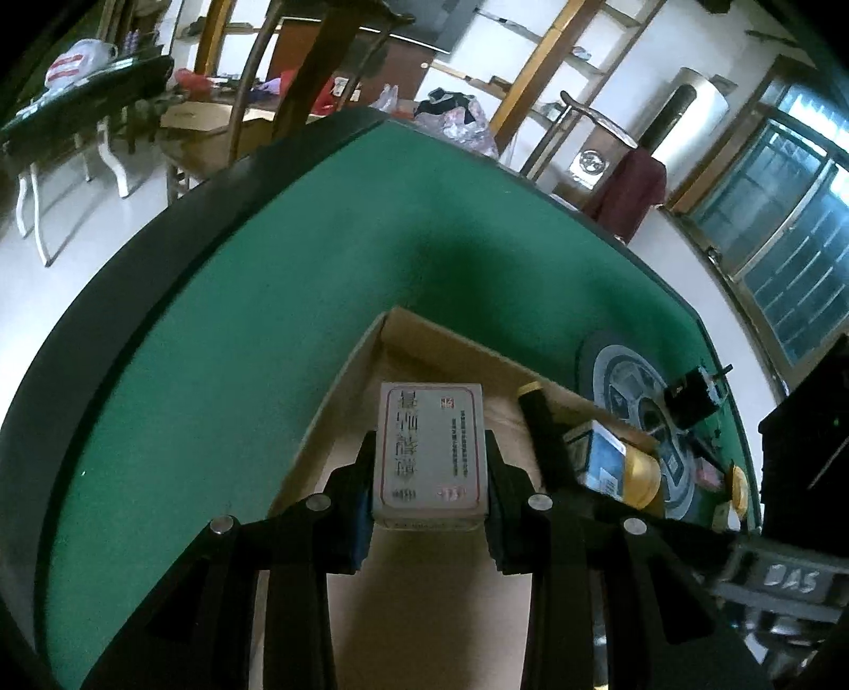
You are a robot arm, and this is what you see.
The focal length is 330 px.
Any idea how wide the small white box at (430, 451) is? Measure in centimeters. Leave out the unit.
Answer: 3.2
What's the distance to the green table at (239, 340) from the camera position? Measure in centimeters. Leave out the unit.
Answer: 13.5
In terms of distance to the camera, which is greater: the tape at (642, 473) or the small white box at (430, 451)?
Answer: tape
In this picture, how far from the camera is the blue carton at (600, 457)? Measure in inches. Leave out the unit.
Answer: 5.4
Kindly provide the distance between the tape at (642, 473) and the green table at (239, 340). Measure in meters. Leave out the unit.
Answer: 0.219
